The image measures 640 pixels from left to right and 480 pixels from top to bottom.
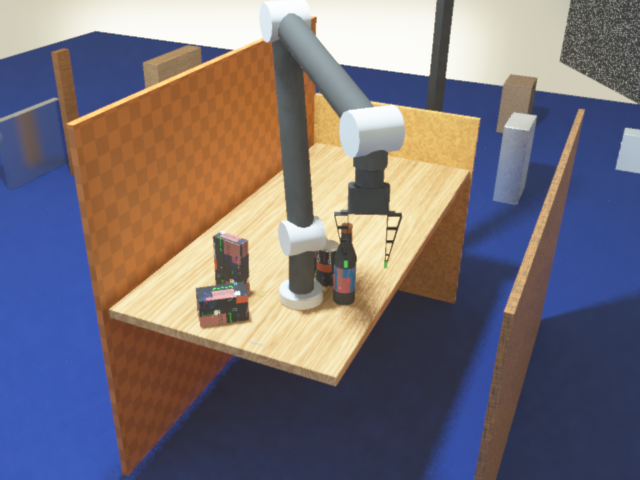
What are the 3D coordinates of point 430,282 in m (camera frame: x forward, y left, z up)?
(3.050, -0.477, -0.183)

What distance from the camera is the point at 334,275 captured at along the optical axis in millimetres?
1893

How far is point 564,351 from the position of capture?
9.089 feet

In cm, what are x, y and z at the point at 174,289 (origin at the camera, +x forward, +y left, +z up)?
(196.9, 40.5, -13.8)

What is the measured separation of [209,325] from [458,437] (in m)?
1.013

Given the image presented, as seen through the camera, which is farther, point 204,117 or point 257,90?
point 257,90

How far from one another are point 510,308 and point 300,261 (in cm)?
62.5

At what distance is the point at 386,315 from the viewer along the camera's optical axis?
296.0 cm

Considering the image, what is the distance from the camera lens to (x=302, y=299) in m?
1.877

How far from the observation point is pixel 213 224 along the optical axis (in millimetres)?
2340

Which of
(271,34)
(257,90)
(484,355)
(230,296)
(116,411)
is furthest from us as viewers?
(484,355)

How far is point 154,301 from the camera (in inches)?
75.39

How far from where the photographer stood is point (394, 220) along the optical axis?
2364mm

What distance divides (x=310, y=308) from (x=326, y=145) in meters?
1.204

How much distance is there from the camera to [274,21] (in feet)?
5.364

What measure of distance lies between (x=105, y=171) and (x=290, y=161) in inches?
18.30

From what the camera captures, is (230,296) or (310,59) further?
(230,296)
